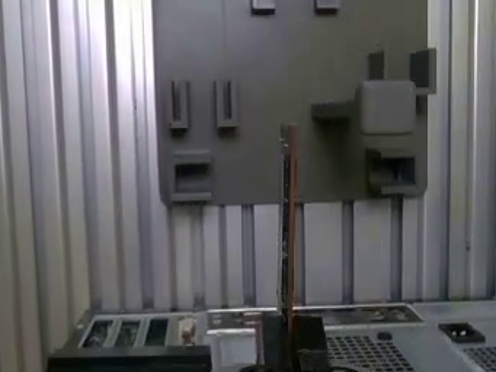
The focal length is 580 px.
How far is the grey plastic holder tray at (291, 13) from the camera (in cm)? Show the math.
True size: about 20.0 cm
Edges: (154, 57), (435, 57)
Size in the image = 435 - 154 = 281 px
Depth = focal length * true size / size in the image = 580 * 20.0 / 281 = 41.3 cm
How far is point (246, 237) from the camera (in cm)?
44.7
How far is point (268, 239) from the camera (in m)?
0.45
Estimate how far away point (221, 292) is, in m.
0.45
